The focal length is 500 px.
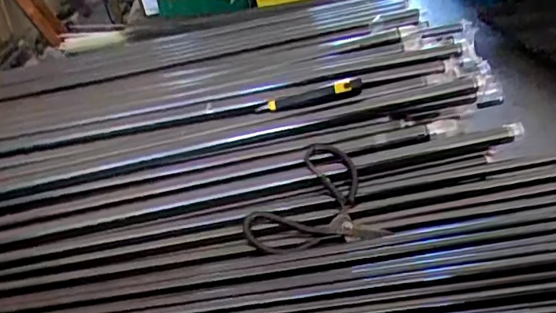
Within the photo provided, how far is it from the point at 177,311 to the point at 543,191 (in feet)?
1.511

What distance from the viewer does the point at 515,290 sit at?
46.1 centimetres

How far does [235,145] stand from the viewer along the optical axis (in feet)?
2.258

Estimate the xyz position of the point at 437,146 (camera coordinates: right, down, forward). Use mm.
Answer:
(211, -13, 665)

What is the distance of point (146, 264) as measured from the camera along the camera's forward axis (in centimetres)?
59.1

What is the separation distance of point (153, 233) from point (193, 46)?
0.514 metres

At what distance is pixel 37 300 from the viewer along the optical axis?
1.758ft

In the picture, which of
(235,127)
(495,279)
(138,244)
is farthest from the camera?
(235,127)

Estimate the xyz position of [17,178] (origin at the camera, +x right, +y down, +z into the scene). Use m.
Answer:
(-0.352, 0.029, 0.680)

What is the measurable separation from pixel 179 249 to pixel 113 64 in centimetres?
55.7

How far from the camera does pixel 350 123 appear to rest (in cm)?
70.4

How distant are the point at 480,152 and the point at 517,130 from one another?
57mm

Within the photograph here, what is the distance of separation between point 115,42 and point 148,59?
224 millimetres

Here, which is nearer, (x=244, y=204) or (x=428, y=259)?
(x=428, y=259)

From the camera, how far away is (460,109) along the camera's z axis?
0.775 meters

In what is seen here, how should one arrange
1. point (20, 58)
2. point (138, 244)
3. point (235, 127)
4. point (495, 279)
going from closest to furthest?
point (495, 279) < point (138, 244) < point (235, 127) < point (20, 58)

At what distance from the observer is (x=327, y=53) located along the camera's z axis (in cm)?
81.7

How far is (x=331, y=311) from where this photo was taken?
1.550ft

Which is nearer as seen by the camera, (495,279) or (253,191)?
(495,279)

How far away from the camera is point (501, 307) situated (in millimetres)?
451

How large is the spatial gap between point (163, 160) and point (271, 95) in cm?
18.4

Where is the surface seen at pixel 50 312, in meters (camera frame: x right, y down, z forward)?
(-0.232, 0.160, 0.514)

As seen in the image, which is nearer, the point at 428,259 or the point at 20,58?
the point at 428,259
